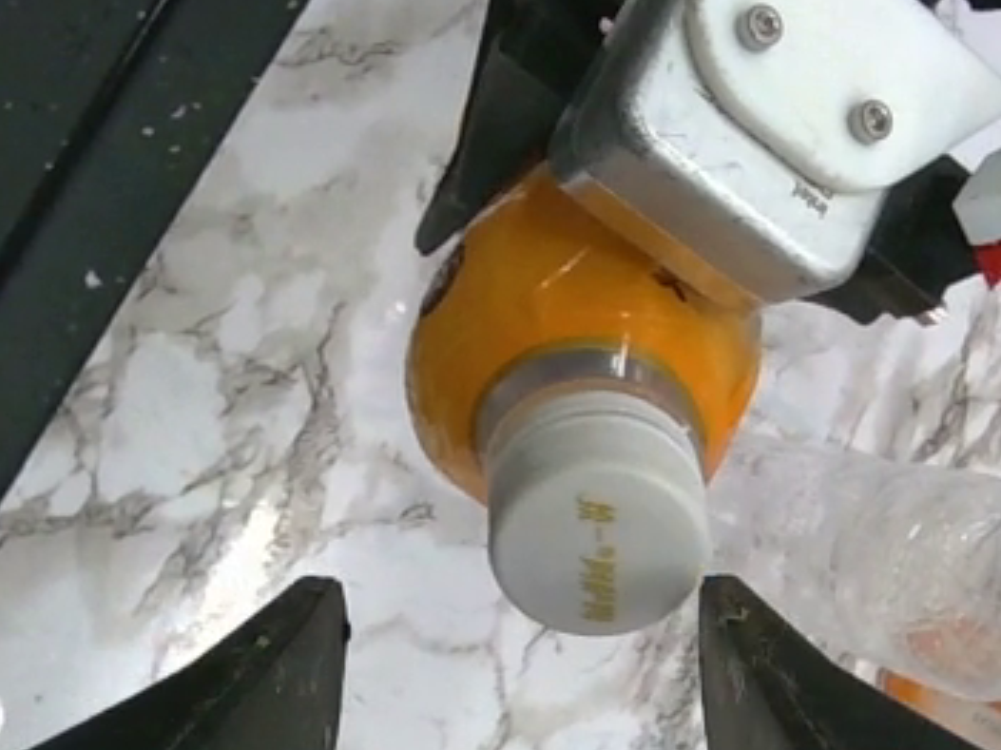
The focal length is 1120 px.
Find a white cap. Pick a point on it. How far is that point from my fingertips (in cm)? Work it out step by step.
Where the fingertips would meet: pixel (517, 604), depth ~ 14.9 cm
White cap: pixel (597, 494), depth ~ 14.2 cm
Ahead = object depth - fingertip depth = 14.2 - 14.9 = -0.7 cm
Right of the fingertips ~ 1.0 cm
Down from the fingertips ~ -1.5 cm
Total distance = sqrt(ahead**2 + right**2 + down**2) = sqrt((-0.7)**2 + 1.0**2 + (-1.5)**2) = 1.9 cm
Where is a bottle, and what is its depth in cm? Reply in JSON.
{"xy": [577, 386], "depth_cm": 15.2}
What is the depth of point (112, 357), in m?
0.368
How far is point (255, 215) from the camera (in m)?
0.377
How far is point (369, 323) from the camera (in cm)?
39.4
